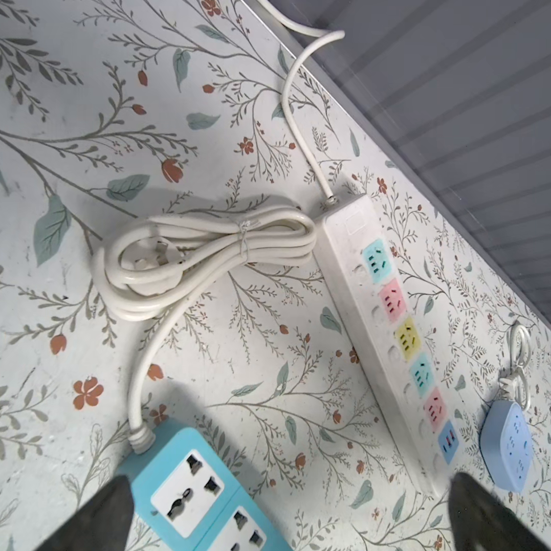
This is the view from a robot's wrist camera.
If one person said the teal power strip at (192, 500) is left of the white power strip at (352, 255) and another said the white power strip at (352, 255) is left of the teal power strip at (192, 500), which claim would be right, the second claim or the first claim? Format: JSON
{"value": "the first claim"}
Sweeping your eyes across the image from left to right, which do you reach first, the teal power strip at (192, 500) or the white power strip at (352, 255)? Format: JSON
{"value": "the teal power strip"}
